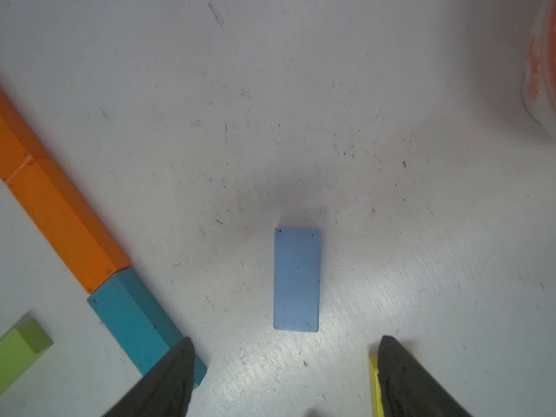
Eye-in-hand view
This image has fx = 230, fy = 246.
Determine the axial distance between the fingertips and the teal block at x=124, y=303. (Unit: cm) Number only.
5

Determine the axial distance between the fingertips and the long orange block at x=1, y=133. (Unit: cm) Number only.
10

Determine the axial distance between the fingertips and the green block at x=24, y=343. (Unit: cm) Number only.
5

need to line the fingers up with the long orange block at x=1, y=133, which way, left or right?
left

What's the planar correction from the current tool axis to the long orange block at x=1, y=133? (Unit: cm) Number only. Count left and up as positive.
19, 6

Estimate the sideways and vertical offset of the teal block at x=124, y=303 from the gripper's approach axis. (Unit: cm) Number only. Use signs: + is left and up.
10, -3

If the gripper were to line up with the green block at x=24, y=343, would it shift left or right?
left

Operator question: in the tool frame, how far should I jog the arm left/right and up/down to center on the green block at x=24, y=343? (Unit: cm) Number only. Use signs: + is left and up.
18, -7

